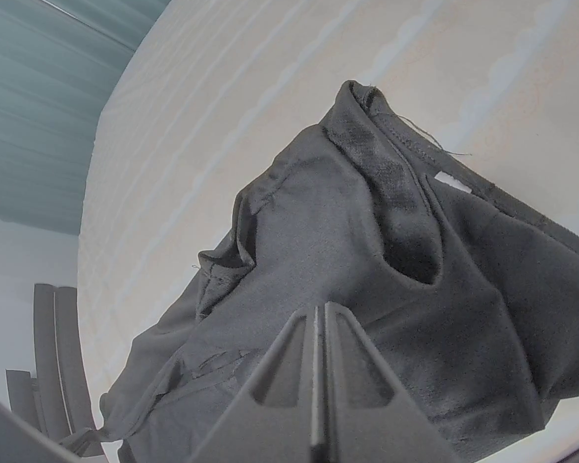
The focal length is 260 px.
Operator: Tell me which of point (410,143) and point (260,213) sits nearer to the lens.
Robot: Point (410,143) is closer.
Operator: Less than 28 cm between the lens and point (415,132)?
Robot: yes
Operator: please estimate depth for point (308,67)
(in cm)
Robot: That's 18.7 cm.
